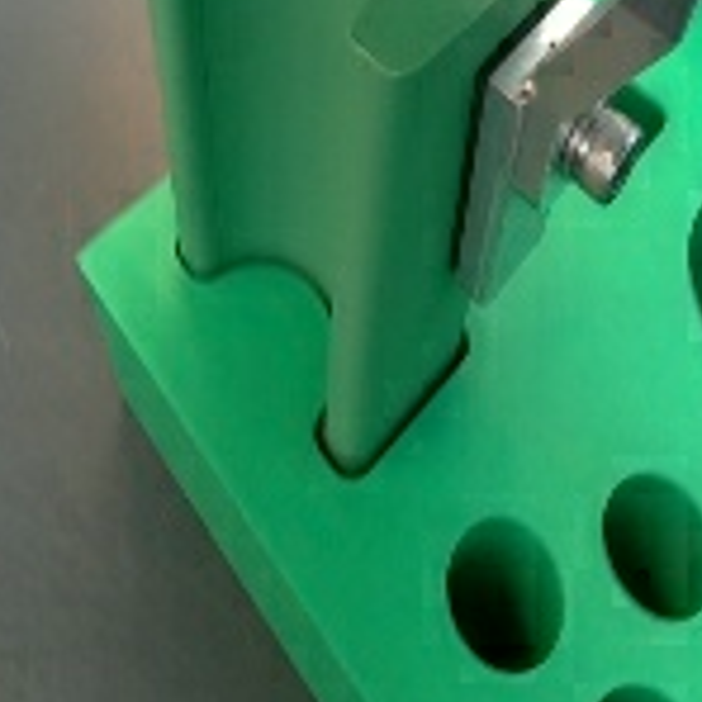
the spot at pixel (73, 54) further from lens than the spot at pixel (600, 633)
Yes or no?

Yes.

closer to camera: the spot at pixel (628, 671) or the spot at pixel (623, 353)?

The spot at pixel (628, 671).

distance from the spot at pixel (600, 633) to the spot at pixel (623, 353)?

2.0 inches.

